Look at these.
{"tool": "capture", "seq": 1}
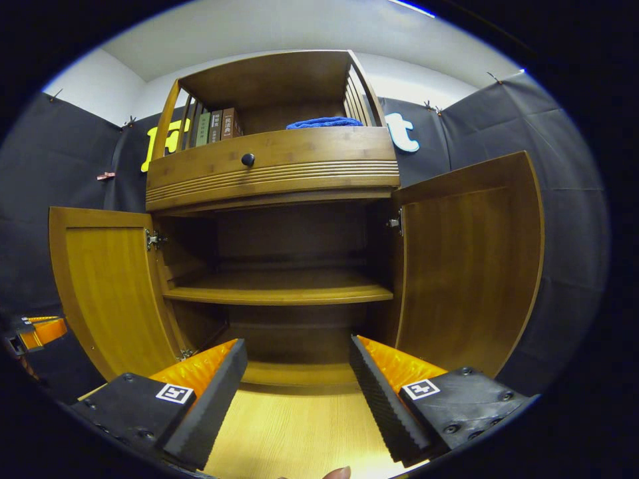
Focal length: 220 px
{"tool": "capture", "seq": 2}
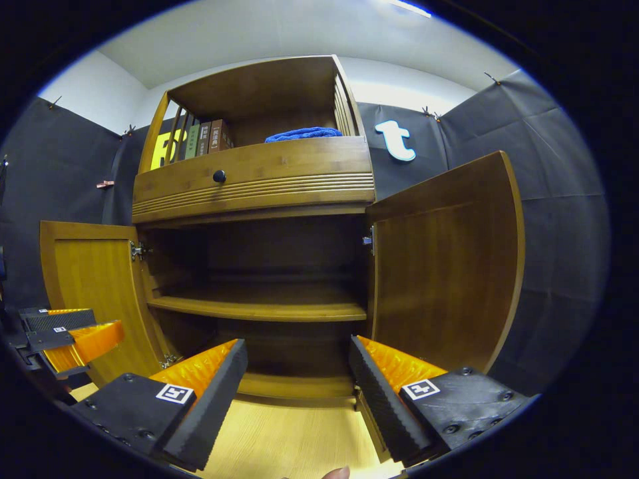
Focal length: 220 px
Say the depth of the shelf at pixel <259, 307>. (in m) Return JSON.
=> {"value_m": 0.441}
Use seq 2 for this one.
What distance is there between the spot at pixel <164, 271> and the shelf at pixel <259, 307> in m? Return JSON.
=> {"value_m": 0.322}
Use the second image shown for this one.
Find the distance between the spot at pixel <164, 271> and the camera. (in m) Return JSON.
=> {"value_m": 0.491}
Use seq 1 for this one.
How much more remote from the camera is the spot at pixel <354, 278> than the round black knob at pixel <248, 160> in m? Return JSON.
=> {"value_m": 0.221}
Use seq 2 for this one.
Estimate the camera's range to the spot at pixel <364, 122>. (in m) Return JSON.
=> {"value_m": 0.990}
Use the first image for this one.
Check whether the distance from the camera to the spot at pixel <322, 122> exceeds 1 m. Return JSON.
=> {"value": false}
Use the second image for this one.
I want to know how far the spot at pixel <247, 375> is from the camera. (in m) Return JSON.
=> {"value_m": 0.509}
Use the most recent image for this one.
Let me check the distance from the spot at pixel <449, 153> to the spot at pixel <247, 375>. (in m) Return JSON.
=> {"value_m": 1.535}
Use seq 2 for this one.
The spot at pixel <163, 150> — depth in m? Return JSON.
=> {"value_m": 0.772}
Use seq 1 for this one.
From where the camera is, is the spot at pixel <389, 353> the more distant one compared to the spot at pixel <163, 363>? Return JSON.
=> {"value": false}
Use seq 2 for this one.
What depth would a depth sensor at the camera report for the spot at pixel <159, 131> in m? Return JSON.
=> {"value_m": 0.422}
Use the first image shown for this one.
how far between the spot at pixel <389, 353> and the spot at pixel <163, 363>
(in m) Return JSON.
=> {"value_m": 0.532}
